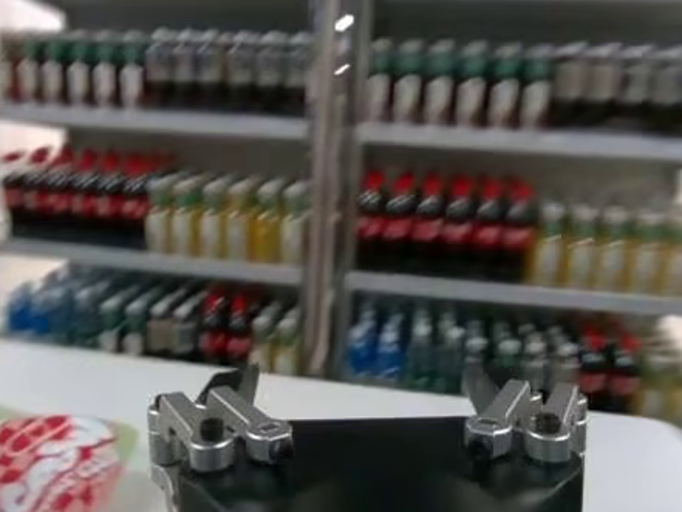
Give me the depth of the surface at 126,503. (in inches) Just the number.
14.8
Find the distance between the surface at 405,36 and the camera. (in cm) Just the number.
145.0
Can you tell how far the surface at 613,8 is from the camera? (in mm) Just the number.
1204
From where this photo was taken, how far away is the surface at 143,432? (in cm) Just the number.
46.3
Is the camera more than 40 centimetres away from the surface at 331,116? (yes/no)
Yes
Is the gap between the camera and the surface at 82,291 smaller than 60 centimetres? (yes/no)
No
